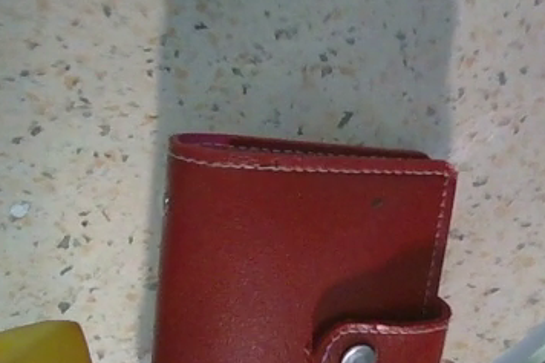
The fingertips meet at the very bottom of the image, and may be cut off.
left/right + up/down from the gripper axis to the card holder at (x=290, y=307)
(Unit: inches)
0.7 left, 1.3 down

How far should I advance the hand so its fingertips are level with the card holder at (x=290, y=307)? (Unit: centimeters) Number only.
4.5

